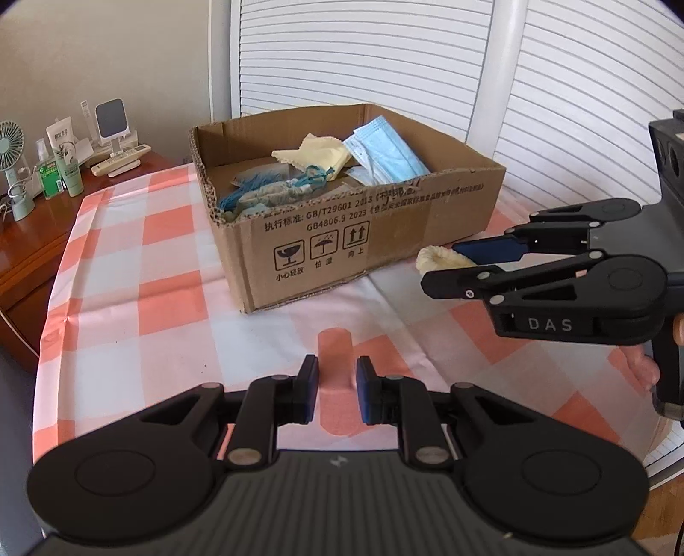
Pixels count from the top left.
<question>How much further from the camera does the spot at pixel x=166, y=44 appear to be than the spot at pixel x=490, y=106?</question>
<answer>201 mm</answer>
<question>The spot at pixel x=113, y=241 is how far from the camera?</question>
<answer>266 mm</answer>
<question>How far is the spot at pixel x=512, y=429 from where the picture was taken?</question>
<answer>63 mm</answer>
